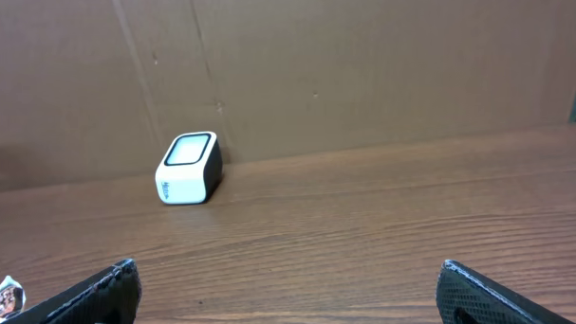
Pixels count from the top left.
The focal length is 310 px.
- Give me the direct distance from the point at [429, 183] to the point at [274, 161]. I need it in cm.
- 29.3 centimeters
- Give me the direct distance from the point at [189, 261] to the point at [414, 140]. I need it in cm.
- 46.9 centimeters
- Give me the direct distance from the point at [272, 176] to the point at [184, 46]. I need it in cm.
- 29.3 centimeters
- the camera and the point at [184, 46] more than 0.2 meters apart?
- yes
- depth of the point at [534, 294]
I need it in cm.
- 27.4 centimeters
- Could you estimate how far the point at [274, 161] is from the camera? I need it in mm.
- 628 millimeters
